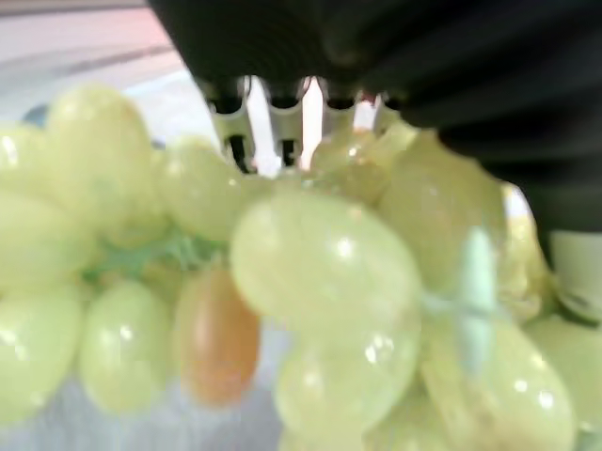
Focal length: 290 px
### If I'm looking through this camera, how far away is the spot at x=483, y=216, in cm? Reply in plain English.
In this image, the depth of the spot at x=483, y=216 is roughly 7 centimeters.

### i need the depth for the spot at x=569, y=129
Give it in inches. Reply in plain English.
Measured from the camera, the spot at x=569, y=129 is 2 inches away.

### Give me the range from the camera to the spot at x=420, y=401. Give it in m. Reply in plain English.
The estimated depth of the spot at x=420, y=401 from the camera is 0.07 meters.

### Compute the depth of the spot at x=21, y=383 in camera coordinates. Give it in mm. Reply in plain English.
The spot at x=21, y=383 lies at roughly 71 millimeters from the camera.

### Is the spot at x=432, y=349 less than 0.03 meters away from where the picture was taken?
No

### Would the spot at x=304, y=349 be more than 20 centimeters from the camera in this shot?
No

